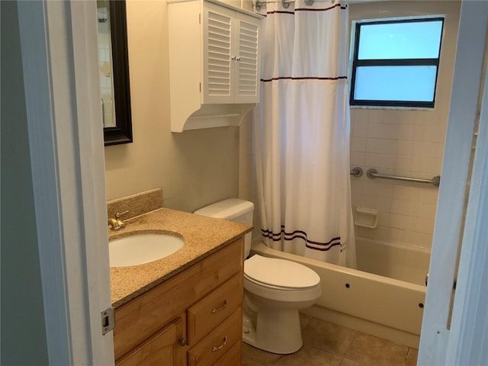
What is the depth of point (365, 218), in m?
3.31
